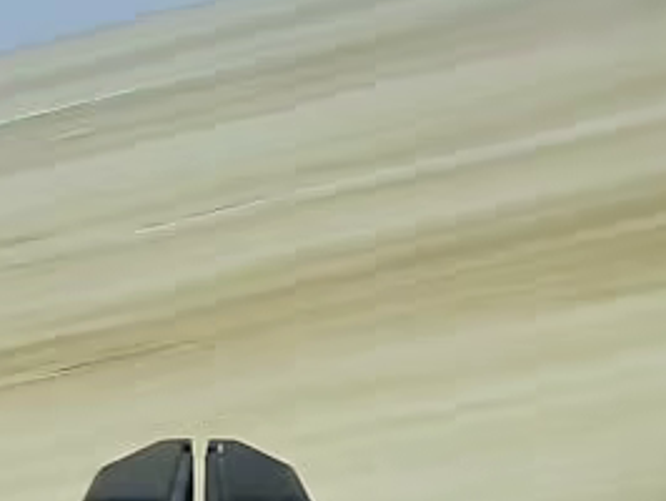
Query: The spot at pixel 569,129 and the spot at pixel 138,444: which of them is farther from the lens?
Result: the spot at pixel 569,129
Query: From the camera's point of view, is the spot at pixel 28,179 or the spot at pixel 564,394 farther away?
Result: the spot at pixel 28,179
Query: Find the depth of the spot at pixel 31,324. Give it in inches.
Result: approx. 13.0 inches
Query: Depth to the spot at pixel 158,118, please. Give it in inches.
Result: approx. 22.1 inches
Query: camera to the spot at pixel 18,324 distance pls
Give it in inches.
Result: approx. 13.0 inches
Query: What's the straight distance from the spot at pixel 569,129 over to the spot at pixel 564,394? Give it in inches.
Result: approx. 8.1 inches
Query: Please give distance of the spot at pixel 138,444 from the spot at pixel 18,324. Give it in inches.
Result: approx. 4.7 inches
